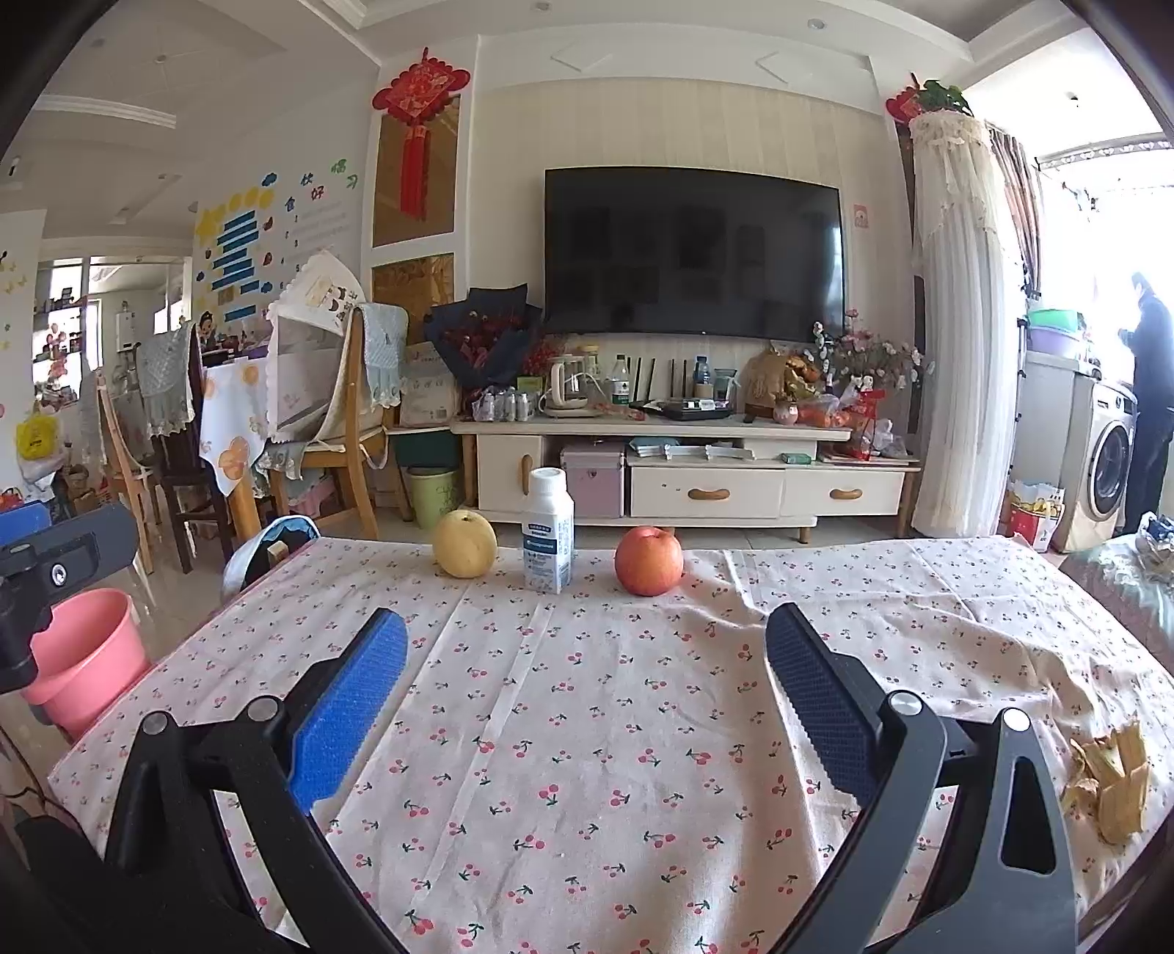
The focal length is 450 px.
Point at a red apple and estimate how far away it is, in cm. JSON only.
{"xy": [650, 561], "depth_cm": 47.7}
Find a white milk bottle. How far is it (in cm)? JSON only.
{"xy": [548, 521], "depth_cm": 47.4}
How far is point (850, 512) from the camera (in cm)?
153.6
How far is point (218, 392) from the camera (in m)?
1.089
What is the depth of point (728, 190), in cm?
145.3
